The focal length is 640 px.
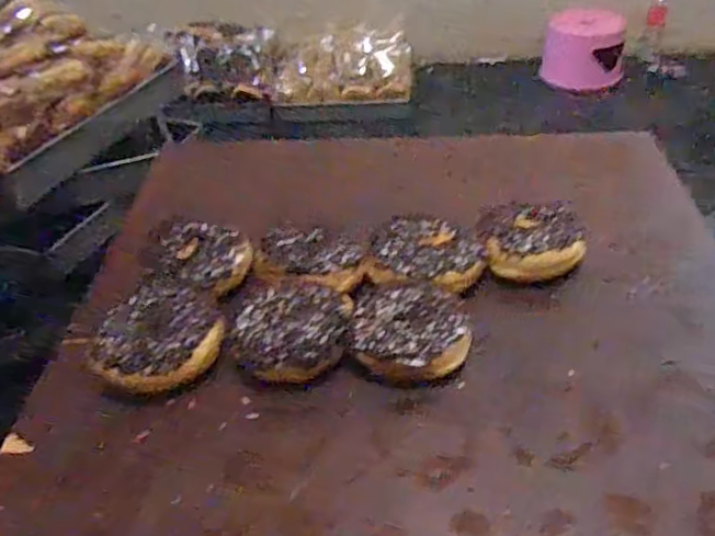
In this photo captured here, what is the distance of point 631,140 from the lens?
0.706m

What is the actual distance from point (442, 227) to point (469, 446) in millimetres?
218

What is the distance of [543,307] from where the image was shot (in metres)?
0.522

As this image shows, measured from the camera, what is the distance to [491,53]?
218.9 cm

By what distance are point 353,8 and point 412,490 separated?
197.2 centimetres

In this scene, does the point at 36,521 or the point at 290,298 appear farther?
the point at 290,298

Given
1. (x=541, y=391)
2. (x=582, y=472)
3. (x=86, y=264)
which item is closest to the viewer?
(x=582, y=472)

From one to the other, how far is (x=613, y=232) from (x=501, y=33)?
1.735m

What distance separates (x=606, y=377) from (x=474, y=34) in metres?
1.903

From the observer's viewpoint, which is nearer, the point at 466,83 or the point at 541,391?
the point at 541,391

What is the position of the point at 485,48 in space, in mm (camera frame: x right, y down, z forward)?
(440, -739, 2178)

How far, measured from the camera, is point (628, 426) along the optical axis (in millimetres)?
426

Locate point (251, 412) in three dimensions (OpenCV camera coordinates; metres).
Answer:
(-0.074, 0.104, 0.467)

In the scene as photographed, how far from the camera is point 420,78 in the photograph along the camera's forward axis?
6.846 feet

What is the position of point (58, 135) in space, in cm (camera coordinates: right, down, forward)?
(-40.8, -18.2, 96.1)

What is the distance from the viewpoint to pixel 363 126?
1.827m

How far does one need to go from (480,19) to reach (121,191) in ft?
4.847

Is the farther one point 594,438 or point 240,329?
point 240,329

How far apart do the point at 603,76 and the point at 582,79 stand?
0.066 m

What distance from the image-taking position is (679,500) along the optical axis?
0.379m

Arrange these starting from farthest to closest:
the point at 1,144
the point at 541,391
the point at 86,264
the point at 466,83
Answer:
the point at 466,83, the point at 86,264, the point at 1,144, the point at 541,391

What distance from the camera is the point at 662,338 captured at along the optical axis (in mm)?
489

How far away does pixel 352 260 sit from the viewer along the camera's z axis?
1.801ft
